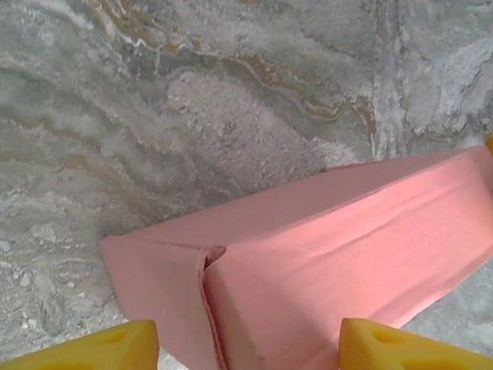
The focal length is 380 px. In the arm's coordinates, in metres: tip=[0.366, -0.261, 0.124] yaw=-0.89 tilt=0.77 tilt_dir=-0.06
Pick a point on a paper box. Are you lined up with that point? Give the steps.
Paper box: at (314, 267)
Going straight down, the gripper lands at: (247, 341)
Gap right in the picture ≈ 0.022 m
Gap up in the picture ≈ 0.017 m
Picture right, in the arm's axes = (cos(yaw), sin(yaw)) = (cos(-0.89), sin(-0.89)) = (0.629, -0.777)
Picture up, in the arm's axes = (-sin(yaw), cos(yaw)) = (0.777, 0.629)
Move = gap right × picture right + gap up × picture up = 0.022 × (0.629, -0.777) + 0.017 × (0.777, 0.629) = (0.027, -0.006) m
New position = tip + move = (0.366, -0.261) + (0.027, -0.006) = (0.393, -0.267) m
Length of the move = √(0.027² + (-0.006)²) = 0.028 m
Lined up (within 0.02 m)? 0.028 ≥ 0.02, so no
